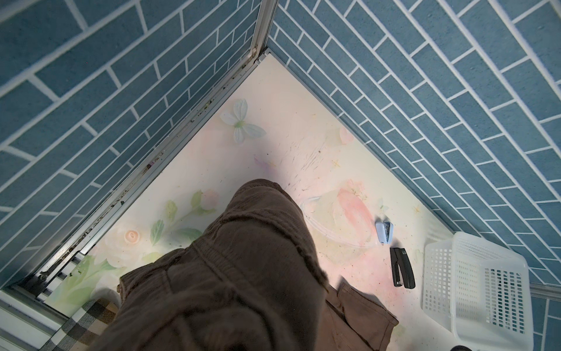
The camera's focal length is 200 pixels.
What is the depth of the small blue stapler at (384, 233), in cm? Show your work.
Actual size ~ 5.8 cm
Edges: (384, 222), (384, 243)
Apparent size = 243 - 222 = 21 px
Distance = focal length * actual size / apparent size = 200 * 5.8 / 21 = 55.2 cm
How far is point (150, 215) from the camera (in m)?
0.406
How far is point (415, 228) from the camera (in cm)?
64.0
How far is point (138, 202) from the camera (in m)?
0.402
